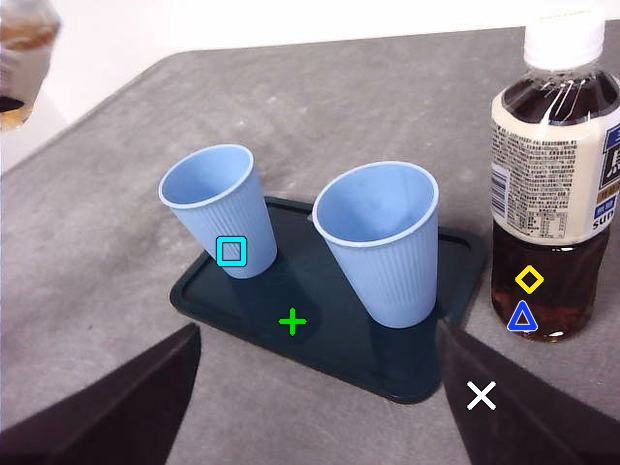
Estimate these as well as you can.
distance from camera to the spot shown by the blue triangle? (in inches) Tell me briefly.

About 11.5 inches.

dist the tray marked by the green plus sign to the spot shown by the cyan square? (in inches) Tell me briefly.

They're about 3.2 inches apart.

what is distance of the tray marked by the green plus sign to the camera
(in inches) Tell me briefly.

The camera is 14.3 inches from the tray marked by the green plus sign.

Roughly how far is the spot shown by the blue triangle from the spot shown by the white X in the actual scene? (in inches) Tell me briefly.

My estimate is 8.7 inches.

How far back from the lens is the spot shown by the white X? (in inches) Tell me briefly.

Looks like 3.7 inches.

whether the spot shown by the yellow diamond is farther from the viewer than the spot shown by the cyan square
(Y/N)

N

